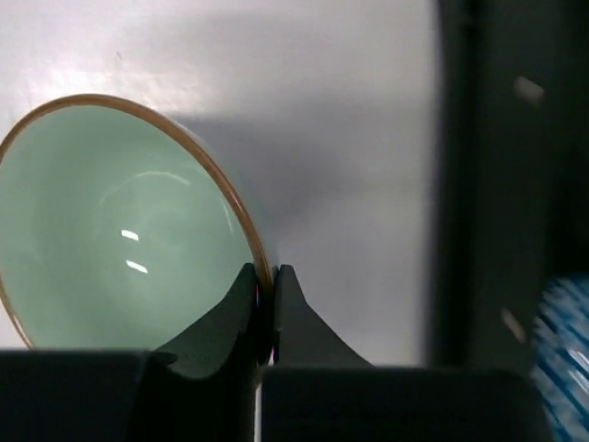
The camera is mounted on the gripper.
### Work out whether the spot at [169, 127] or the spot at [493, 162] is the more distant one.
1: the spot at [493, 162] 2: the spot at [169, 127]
1: the spot at [493, 162]

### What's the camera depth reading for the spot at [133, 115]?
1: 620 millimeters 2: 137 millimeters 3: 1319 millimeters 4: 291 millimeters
2: 137 millimeters

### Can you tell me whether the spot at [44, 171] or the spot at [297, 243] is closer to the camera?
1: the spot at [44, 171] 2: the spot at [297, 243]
1: the spot at [44, 171]

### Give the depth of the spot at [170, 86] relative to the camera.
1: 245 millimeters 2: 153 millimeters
1: 245 millimeters

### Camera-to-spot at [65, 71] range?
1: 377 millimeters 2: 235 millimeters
2: 235 millimeters

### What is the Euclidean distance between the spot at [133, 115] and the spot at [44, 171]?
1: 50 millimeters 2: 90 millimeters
1: 50 millimeters

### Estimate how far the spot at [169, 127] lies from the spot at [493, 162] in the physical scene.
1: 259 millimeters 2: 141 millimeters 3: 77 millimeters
2: 141 millimeters

